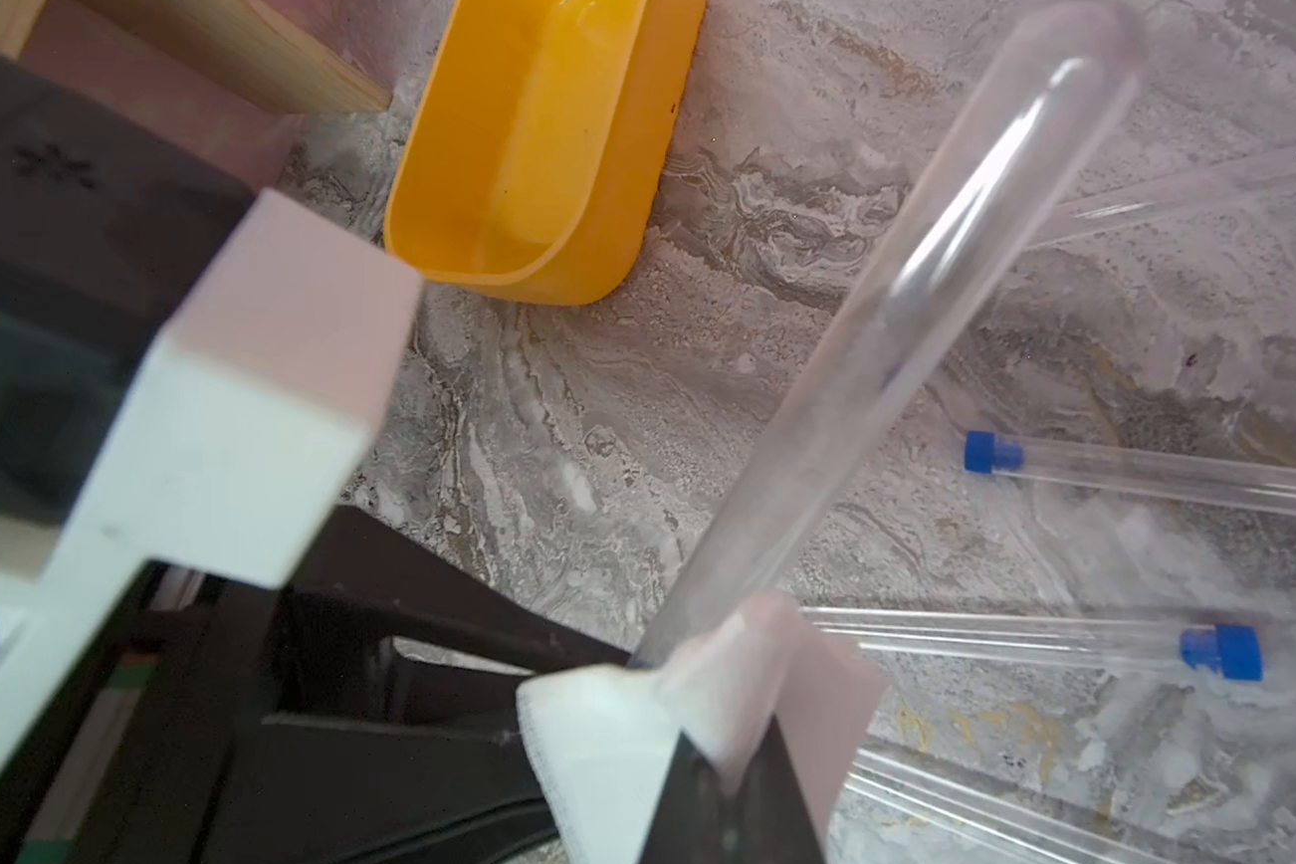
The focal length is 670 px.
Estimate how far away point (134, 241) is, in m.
0.062
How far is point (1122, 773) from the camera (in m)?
0.228
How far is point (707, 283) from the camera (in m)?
0.365
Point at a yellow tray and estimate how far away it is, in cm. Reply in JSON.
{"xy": [549, 106], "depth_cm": 46.5}
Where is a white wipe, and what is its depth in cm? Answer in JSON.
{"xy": [602, 720], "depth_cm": 11.4}
